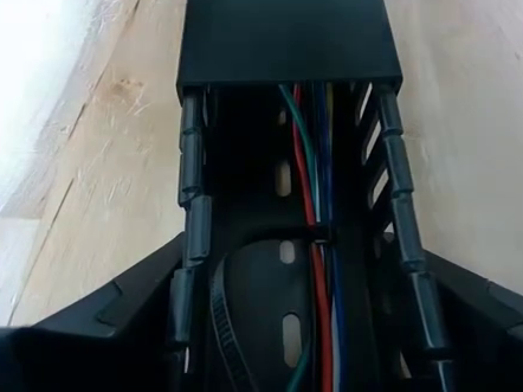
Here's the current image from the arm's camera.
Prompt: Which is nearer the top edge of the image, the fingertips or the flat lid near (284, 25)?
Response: the flat lid near (284, 25)

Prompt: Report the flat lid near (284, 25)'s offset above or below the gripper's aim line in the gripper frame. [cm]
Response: up: 5.9 cm

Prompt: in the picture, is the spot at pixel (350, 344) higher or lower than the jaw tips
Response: lower

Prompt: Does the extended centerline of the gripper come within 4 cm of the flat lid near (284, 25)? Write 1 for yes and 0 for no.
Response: 0

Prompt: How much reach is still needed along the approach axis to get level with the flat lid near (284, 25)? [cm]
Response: 0.5 cm

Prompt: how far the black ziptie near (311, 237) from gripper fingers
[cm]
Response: 0.8 cm

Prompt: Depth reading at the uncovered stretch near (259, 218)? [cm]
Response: 11.6 cm

